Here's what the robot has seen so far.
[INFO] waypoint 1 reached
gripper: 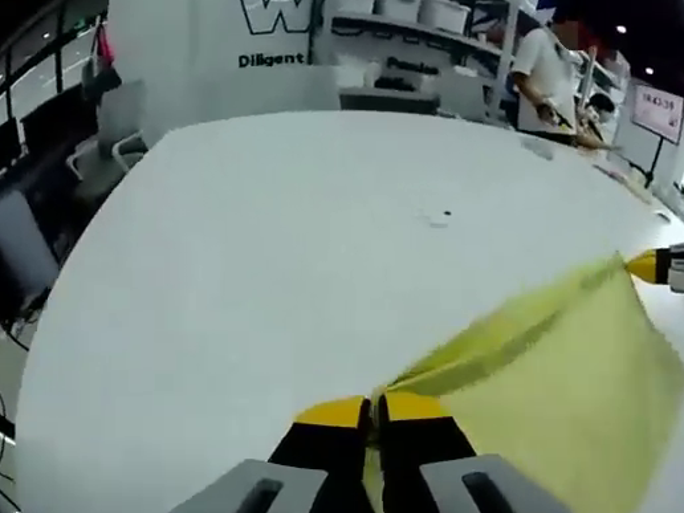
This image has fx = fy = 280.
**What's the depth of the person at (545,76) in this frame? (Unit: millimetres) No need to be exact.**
918 mm.

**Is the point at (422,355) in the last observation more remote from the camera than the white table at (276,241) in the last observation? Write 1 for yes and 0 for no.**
0

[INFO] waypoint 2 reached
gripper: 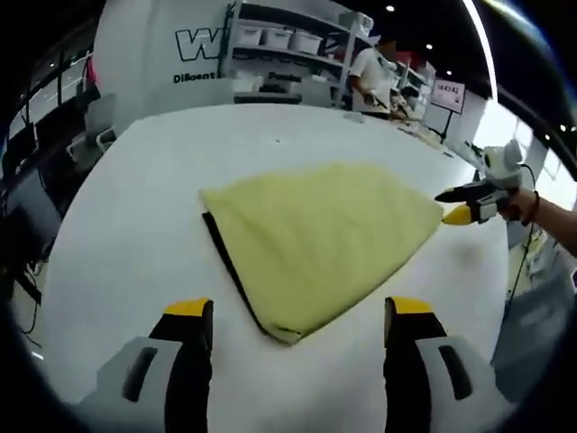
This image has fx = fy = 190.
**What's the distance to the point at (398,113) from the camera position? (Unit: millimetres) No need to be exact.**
1329 mm.

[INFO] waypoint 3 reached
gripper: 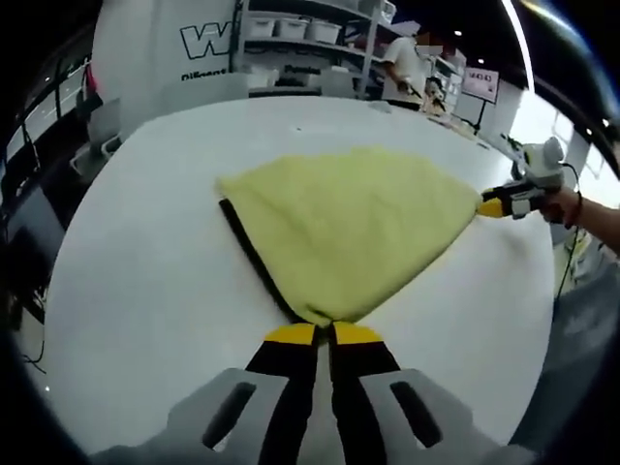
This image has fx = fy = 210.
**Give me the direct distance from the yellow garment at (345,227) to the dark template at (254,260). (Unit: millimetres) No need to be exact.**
87 mm.

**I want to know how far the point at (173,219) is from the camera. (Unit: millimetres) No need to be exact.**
184 mm.

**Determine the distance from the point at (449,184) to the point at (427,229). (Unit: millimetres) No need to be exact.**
160 mm.

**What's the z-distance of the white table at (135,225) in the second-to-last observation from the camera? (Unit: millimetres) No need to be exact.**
179 mm.

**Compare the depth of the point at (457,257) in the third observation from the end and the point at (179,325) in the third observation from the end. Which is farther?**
The point at (457,257) in the third observation from the end.

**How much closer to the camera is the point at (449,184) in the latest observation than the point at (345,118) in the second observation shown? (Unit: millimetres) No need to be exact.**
586 mm.

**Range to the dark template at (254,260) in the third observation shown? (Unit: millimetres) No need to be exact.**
162 mm.

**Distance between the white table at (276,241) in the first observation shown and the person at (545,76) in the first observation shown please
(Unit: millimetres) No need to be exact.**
1551 mm.

